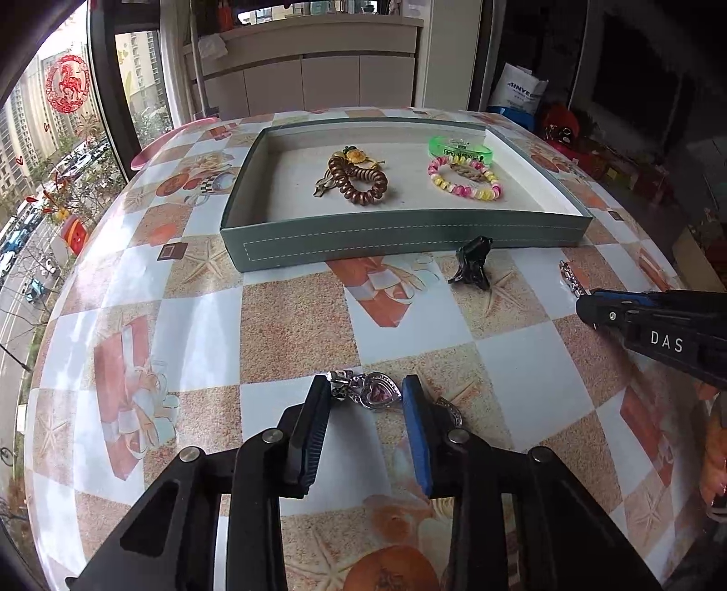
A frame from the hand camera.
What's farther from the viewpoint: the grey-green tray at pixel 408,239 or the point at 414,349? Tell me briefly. It would be the grey-green tray at pixel 408,239.
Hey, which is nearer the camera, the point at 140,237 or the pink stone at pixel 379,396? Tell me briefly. The pink stone at pixel 379,396, I think.
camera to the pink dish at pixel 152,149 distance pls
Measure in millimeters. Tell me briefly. Its depth is about 773 mm.
